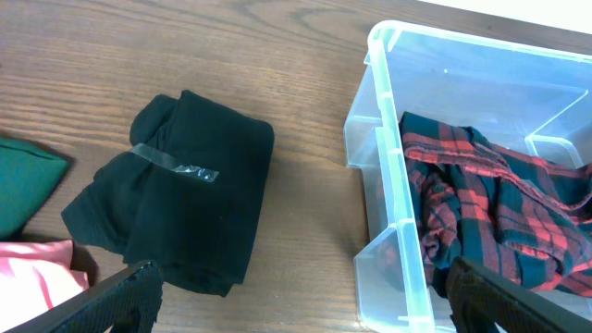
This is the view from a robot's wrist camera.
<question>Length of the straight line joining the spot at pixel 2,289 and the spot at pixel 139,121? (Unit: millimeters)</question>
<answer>162 mm.</answer>
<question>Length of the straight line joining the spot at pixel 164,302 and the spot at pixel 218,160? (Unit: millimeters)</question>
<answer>133 mm.</answer>
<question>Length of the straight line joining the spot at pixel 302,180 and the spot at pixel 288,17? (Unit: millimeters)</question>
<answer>266 mm.</answer>
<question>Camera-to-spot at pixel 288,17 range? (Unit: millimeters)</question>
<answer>450 mm.</answer>
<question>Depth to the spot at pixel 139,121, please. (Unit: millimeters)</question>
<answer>288 mm.</answer>
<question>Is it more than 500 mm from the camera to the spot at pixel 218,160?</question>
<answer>No.</answer>
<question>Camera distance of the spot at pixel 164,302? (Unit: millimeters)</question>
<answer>261 mm.</answer>
